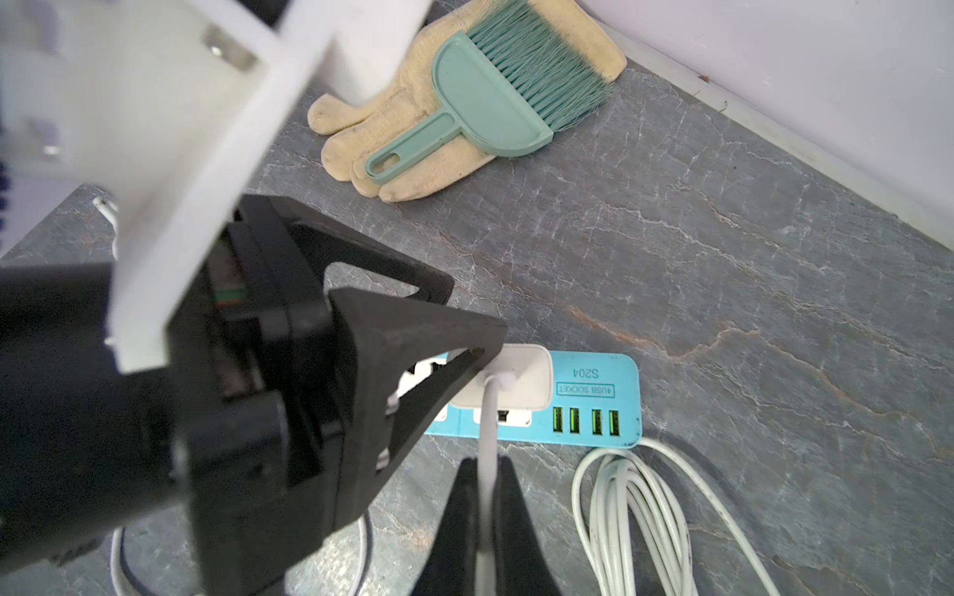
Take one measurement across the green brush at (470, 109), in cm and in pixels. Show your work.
Real size ≈ 18.3 cm
Edge pixels: (371, 179), (566, 43)
Size in the image = √((566 − 371)² + (179 − 43)²) = 238 px
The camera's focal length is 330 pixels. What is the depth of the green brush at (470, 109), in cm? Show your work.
Depth = focal length × real size ÷ size in the image = 330 × 18.3 ÷ 238 = 25.4 cm
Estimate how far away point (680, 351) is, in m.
0.216
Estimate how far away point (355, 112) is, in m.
0.279
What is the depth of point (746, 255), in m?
0.226
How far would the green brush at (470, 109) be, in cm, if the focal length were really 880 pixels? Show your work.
Depth = focal length × real size ÷ size in the image = 880 × 18.3 ÷ 238 = 67.7 cm
